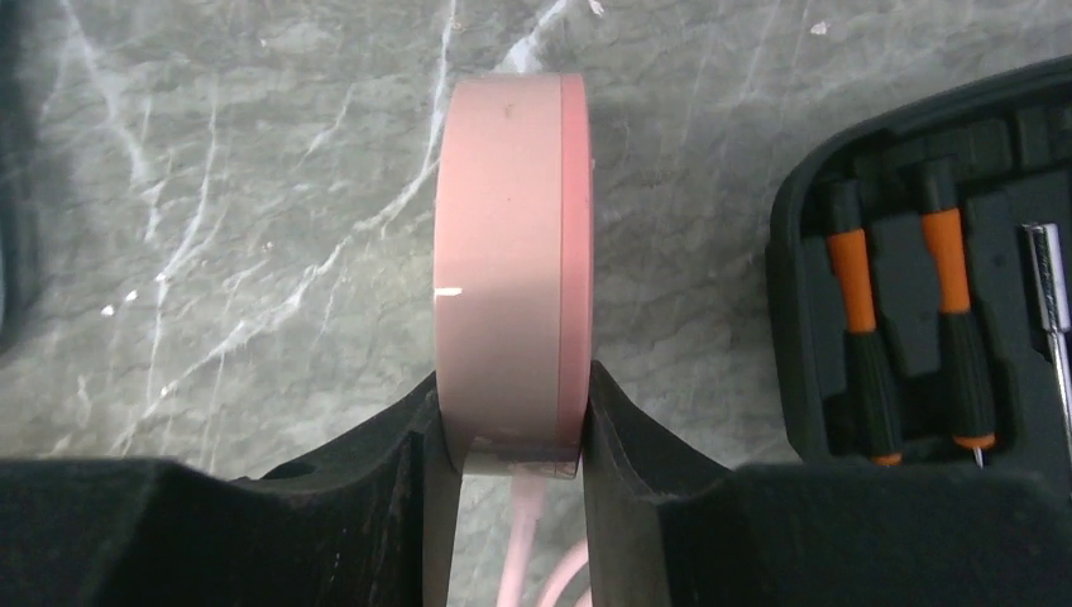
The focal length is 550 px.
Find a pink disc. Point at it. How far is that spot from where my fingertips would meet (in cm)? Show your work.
Where the fingertips would meet: pixel (524, 370), depth ≈ 14.9 cm
Pink disc: pixel (511, 277), depth ≈ 10.2 cm
Ahead = object depth - fingertip depth = 10.2 - 14.9 = -4.7 cm
Right of the fingertips ≈ -0.1 cm
Down from the fingertips ≈ -2.3 cm
Straight-line distance = √(ahead² + right² + down²) = √((-4.7)² + (-0.1)² + (-2.3)²) = 5.2 cm
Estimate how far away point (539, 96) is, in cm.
11.4
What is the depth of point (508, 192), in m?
0.104
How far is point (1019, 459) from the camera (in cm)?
17.7
